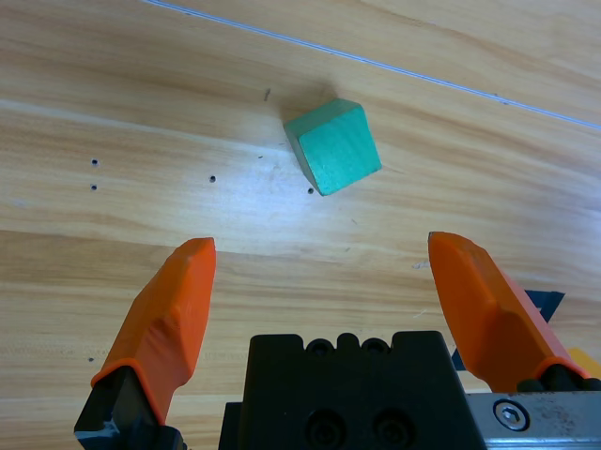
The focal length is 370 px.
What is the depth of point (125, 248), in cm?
24.5
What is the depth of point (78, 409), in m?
0.29
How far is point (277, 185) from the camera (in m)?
0.25
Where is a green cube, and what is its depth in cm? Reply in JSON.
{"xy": [331, 138], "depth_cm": 20.4}
